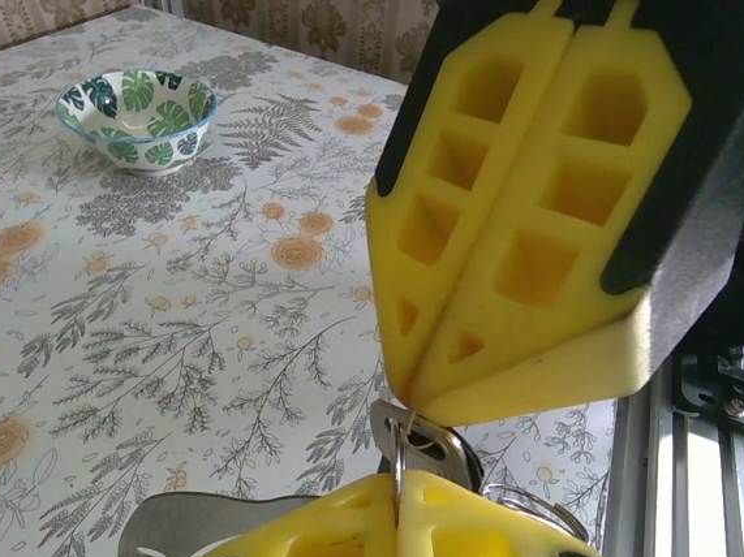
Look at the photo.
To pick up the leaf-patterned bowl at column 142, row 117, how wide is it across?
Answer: Probably around 0.117 metres.
